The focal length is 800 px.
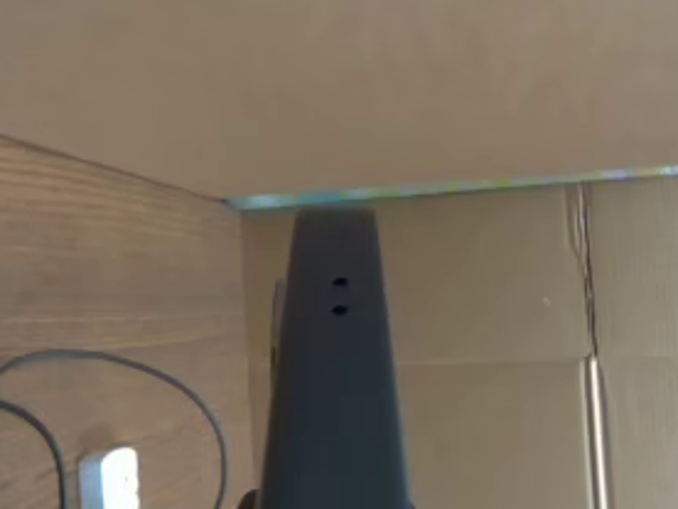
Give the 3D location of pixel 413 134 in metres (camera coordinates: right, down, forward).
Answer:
(0.067, -0.108, 0.715)

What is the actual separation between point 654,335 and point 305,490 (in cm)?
95.3

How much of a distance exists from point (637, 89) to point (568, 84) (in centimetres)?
6.0

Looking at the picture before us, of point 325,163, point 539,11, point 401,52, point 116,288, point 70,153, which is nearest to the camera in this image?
point 539,11

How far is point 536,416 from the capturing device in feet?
3.213

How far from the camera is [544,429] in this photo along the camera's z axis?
976mm

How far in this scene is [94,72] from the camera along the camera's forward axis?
490 millimetres

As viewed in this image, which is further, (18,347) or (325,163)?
(325,163)

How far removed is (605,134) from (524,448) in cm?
41.9

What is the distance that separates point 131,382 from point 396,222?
16.23 inches

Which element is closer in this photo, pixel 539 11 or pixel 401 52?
pixel 539 11

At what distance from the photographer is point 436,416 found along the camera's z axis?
3.314 ft

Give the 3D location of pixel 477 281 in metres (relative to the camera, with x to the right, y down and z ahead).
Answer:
(0.174, 0.034, 1.005)

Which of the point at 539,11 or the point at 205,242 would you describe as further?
the point at 205,242

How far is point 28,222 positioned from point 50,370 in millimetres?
121

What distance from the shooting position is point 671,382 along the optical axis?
0.942 metres

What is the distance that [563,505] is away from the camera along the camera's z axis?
3.166ft

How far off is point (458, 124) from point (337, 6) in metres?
0.296

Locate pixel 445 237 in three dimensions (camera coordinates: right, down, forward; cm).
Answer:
(13.6, -2.2, 101.8)

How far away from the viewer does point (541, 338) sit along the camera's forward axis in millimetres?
982

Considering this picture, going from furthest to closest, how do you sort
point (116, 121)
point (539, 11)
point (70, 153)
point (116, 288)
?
point (116, 288)
point (70, 153)
point (116, 121)
point (539, 11)

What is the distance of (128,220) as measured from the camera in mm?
797

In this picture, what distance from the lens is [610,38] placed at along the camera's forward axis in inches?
19.17
